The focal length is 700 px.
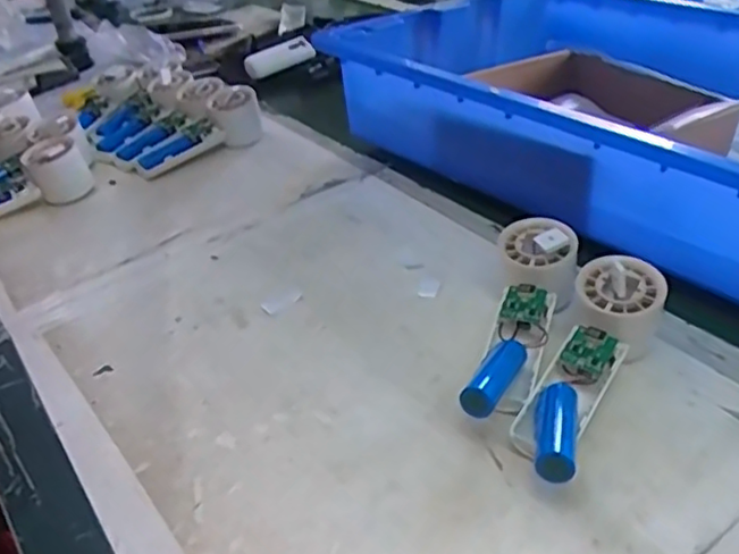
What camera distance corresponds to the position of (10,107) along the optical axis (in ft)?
2.692

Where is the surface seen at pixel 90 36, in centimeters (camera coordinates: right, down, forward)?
(-42.6, -36.6, 107.2)

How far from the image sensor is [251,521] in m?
0.409

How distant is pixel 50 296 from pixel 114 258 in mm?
67

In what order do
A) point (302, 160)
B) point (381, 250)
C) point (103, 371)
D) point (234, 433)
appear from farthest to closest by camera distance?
1. point (302, 160)
2. point (381, 250)
3. point (103, 371)
4. point (234, 433)

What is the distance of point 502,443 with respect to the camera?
1.436 feet

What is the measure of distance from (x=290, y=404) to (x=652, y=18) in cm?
66.7

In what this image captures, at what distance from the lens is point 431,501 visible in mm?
410

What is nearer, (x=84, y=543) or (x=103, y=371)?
(x=84, y=543)

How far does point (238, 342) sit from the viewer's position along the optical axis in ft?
1.773

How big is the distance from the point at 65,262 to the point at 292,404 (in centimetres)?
29.8

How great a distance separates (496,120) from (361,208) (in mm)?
153

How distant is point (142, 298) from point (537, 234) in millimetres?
333

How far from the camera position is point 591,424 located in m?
0.436

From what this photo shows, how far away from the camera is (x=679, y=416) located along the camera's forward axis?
44.2 cm

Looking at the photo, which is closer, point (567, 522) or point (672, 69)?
point (567, 522)

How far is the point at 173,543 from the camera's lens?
1.327ft

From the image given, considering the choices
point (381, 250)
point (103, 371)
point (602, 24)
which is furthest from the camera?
point (602, 24)

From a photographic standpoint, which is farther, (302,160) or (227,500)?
(302,160)

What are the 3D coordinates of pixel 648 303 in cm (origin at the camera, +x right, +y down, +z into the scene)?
(18.4, 1.8, 46.2)

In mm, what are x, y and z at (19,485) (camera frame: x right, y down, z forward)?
(-224, 133, 449)

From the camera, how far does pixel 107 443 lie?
47.2cm

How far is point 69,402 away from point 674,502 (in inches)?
15.96
